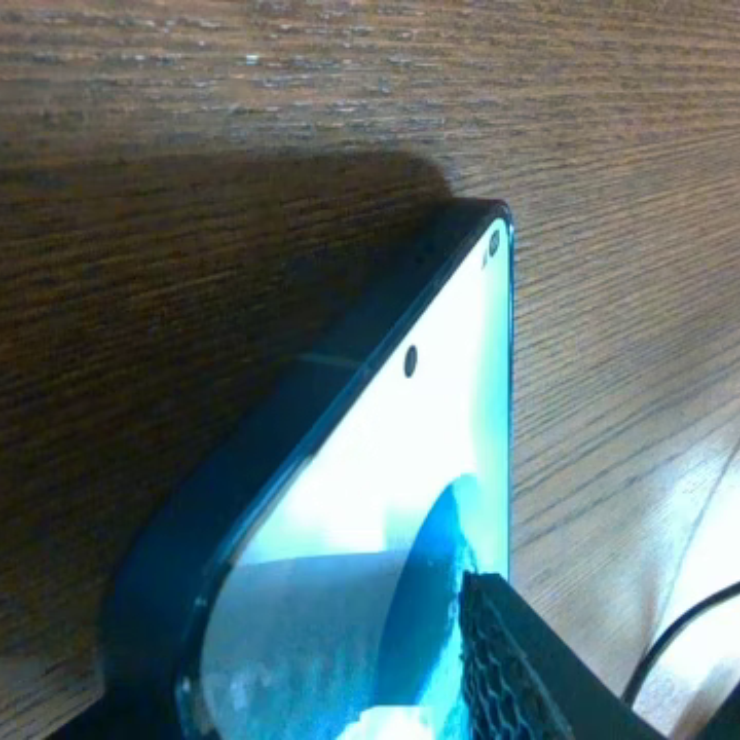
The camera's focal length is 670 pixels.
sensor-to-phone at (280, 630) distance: 3 inches.
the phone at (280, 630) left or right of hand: Left.
